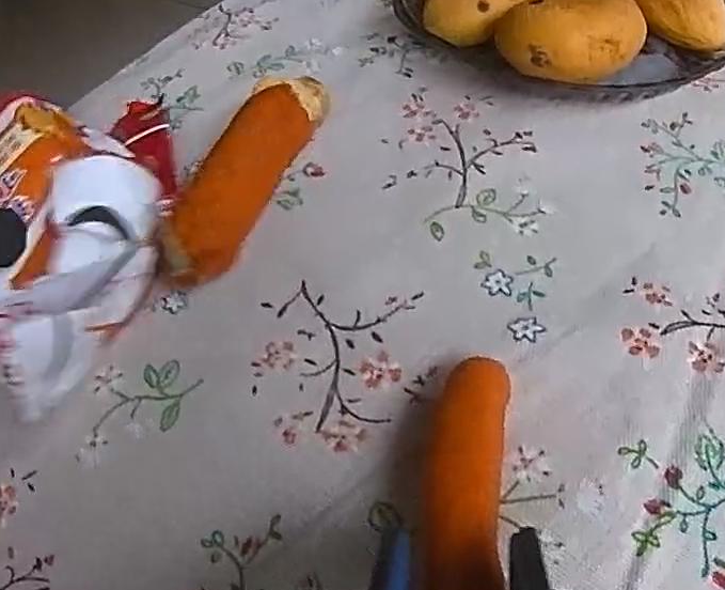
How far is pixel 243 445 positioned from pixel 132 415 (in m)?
0.035

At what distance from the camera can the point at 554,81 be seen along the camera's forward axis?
0.699 ft

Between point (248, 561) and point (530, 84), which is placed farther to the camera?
point (530, 84)

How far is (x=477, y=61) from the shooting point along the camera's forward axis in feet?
0.815

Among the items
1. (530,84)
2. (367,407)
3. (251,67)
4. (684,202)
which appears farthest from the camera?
(251,67)

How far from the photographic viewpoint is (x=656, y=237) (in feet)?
0.584

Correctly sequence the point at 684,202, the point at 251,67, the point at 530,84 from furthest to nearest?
the point at 251,67, the point at 530,84, the point at 684,202

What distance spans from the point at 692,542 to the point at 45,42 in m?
1.811

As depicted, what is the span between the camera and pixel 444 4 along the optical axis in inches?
9.57

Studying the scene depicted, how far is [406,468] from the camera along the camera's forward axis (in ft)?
0.477

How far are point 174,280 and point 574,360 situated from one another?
118mm

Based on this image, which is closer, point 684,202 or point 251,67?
point 684,202

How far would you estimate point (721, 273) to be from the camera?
6.55 inches

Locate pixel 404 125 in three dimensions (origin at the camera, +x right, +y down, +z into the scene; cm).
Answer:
(1.3, -6.0, 22.8)

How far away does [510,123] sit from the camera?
22.0cm

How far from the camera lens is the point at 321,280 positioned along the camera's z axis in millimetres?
186

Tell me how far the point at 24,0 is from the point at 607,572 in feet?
7.651

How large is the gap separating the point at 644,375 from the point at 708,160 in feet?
0.308

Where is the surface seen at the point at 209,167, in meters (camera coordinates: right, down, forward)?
(-0.047, -0.039, 0.195)

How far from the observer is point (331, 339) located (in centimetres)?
17.2

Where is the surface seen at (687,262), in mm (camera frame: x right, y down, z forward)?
(91, -11, 171)
